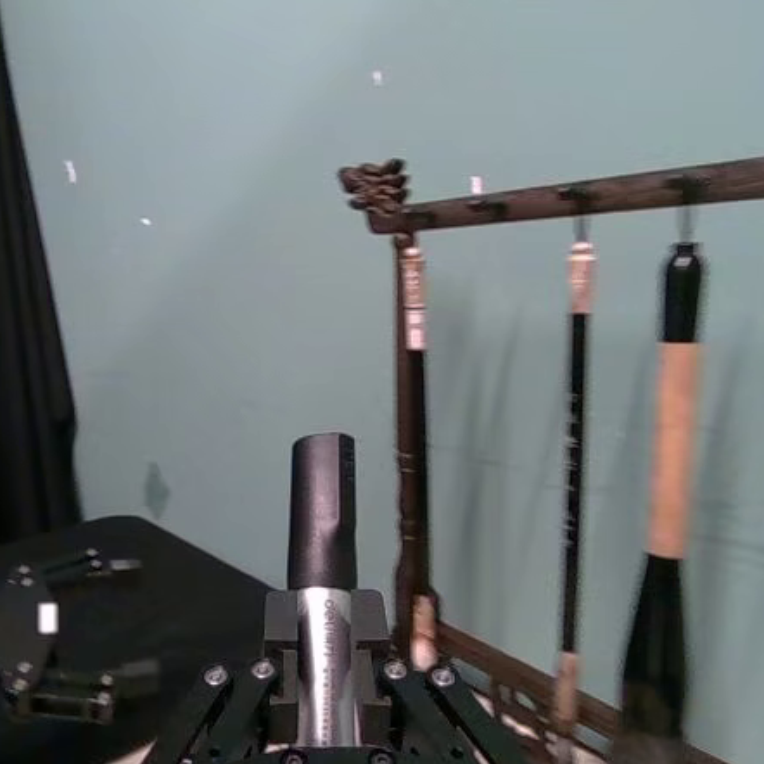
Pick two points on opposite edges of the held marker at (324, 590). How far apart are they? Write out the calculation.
True size: about 1.4 cm
Endpoints: (293, 590), (351, 590)
Size in pixels = 351 - 293 = 58 px
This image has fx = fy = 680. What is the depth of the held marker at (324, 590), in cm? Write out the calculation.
Distance from the camera = focal length * true size / size in pixels = 680 * 1.4 / 58 = 16.4 cm
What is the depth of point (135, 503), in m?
0.90
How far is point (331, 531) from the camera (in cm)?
16.7
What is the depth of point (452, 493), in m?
0.50
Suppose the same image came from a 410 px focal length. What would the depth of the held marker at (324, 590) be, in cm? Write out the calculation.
Distance from the camera = focal length * true size / size in pixels = 410 * 1.4 / 58 = 9.9 cm
